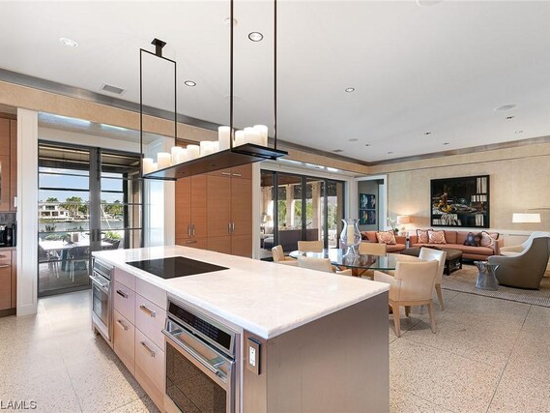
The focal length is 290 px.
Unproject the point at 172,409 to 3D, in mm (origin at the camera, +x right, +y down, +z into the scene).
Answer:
(-588, 1170, 1675)

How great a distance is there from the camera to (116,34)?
8.92 ft

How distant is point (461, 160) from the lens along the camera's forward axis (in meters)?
7.48

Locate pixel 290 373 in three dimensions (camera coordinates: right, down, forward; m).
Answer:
(0.06, 0.68, 1.17)

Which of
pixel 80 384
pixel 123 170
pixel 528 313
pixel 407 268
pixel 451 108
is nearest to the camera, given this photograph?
pixel 80 384

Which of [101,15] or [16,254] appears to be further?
[16,254]

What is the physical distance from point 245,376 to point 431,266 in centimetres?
252

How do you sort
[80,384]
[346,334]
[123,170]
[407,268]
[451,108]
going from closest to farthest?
[346,334], [80,384], [407,268], [451,108], [123,170]

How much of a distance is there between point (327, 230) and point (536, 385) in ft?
22.6

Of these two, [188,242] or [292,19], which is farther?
[188,242]

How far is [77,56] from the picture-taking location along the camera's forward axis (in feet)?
10.2

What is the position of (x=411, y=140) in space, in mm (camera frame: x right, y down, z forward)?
(3110, -1495, 6498)

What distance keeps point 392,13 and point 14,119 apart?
14.9 ft

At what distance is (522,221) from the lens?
5.90 meters

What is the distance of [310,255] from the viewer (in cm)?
411

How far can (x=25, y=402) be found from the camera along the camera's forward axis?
81.8 inches

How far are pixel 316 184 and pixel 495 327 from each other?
6032 millimetres

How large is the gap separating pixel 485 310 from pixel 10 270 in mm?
6037

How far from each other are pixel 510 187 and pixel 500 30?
224 inches

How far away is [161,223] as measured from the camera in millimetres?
4738

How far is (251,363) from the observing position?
1148 millimetres

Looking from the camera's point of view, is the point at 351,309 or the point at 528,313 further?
the point at 528,313

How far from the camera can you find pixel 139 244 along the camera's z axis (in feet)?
17.4
